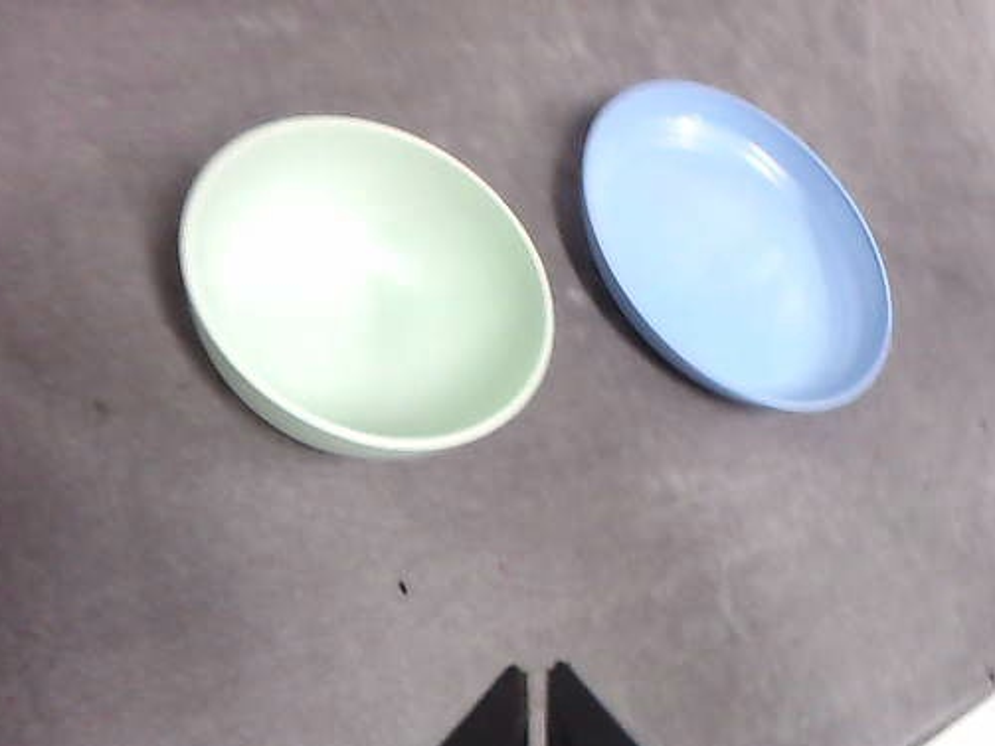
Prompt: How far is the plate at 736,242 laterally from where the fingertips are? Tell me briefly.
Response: Probably 110 mm right.

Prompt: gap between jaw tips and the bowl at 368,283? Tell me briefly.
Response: It's 291 mm.

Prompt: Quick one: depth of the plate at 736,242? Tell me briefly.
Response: Depth: 507 mm.

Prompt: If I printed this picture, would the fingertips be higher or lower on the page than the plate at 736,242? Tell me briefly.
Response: In the picture, the fingertips appear lower than the plate at 736,242.

